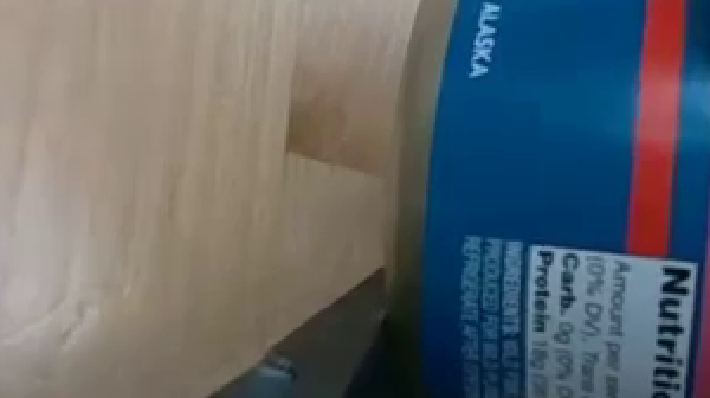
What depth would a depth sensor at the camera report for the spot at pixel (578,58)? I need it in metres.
0.073 m.
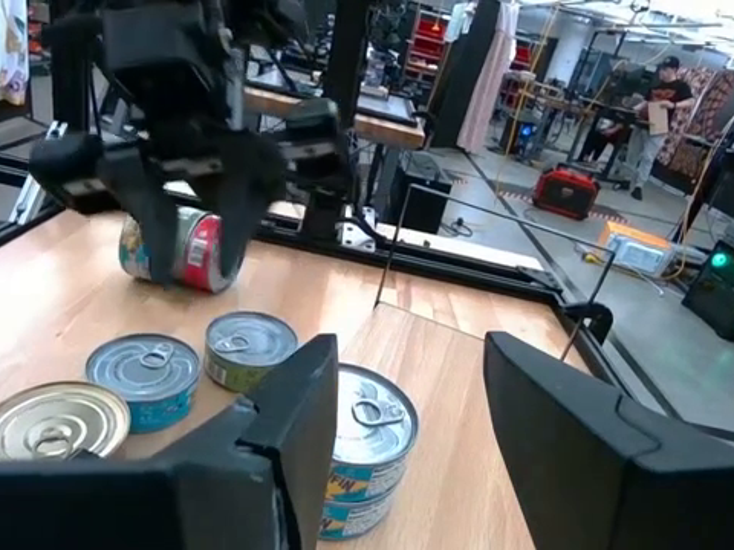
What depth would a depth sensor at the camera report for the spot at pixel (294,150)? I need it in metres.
0.312 m.
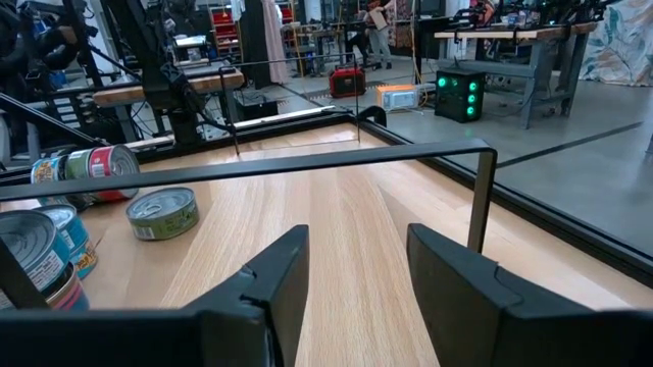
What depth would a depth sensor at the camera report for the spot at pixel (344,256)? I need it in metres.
0.304 m.
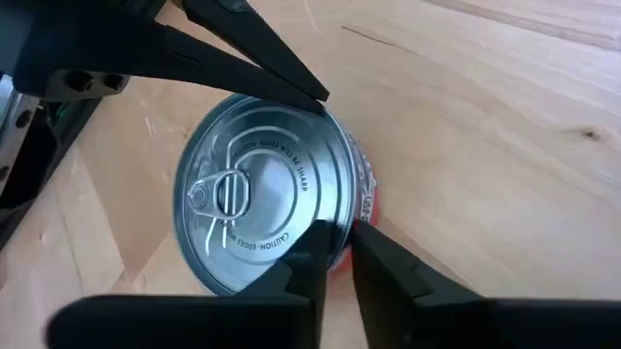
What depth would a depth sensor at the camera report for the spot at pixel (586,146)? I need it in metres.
0.101 m.
